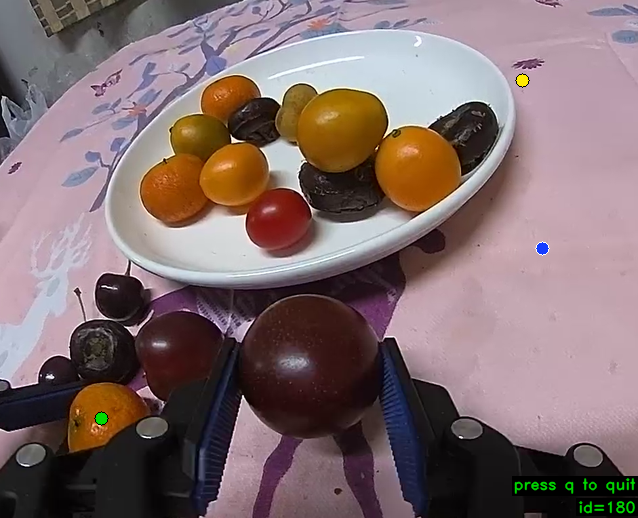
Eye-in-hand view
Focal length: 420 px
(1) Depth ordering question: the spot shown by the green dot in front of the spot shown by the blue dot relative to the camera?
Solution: Yes
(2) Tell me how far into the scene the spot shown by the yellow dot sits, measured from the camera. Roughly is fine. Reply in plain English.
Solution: The spot shown by the yellow dot sits about 25 cm away.
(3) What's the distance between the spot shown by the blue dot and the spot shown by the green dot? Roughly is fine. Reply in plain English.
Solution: Around 20 cm.
